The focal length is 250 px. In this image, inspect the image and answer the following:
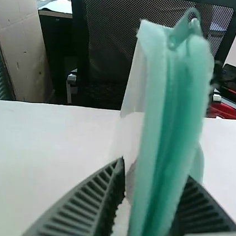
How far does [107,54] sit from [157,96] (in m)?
0.67

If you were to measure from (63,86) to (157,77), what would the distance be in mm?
1312

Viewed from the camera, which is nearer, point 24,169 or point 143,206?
point 143,206

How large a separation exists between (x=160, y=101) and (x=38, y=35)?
1.13 metres

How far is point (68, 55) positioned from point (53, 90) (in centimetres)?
20.9

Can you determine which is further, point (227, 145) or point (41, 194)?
point (227, 145)

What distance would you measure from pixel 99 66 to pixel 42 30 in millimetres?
572

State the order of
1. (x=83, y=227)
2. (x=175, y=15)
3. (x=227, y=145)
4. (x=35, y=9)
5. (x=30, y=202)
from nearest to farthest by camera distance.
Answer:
1. (x=83, y=227)
2. (x=30, y=202)
3. (x=227, y=145)
4. (x=175, y=15)
5. (x=35, y=9)

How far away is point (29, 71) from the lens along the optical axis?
1036 mm

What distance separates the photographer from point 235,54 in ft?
5.93

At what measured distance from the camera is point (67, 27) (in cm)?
125.5

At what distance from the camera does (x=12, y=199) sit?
28.8 centimetres

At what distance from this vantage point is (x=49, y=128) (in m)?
0.40

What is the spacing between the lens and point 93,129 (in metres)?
0.41

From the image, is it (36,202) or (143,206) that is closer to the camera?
(143,206)

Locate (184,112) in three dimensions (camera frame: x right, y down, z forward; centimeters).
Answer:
(2.4, -0.2, 8.9)

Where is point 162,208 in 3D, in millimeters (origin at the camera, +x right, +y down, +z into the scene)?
(17, 35, 95)

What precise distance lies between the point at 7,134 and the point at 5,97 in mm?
633

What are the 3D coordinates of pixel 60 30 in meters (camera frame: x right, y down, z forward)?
(-0.281, -0.431, 1.264)

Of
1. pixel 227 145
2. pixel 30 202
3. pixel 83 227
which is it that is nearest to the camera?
pixel 83 227

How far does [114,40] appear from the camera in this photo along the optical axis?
695mm

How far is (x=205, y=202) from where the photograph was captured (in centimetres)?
10.4

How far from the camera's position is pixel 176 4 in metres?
0.58
